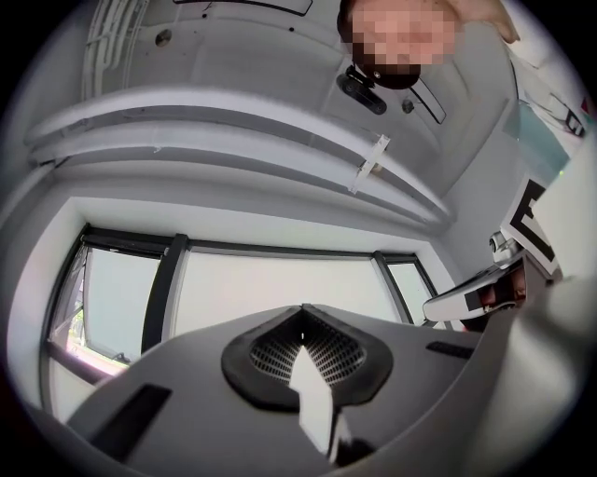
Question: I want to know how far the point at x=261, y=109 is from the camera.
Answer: 49.3 cm.

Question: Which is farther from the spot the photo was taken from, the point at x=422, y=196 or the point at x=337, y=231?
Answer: The point at x=422, y=196.

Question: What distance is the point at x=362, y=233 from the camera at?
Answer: 101.6 cm.

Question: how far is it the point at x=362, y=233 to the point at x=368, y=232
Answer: 5.8 cm.

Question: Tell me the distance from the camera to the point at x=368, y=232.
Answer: 102.1 cm.

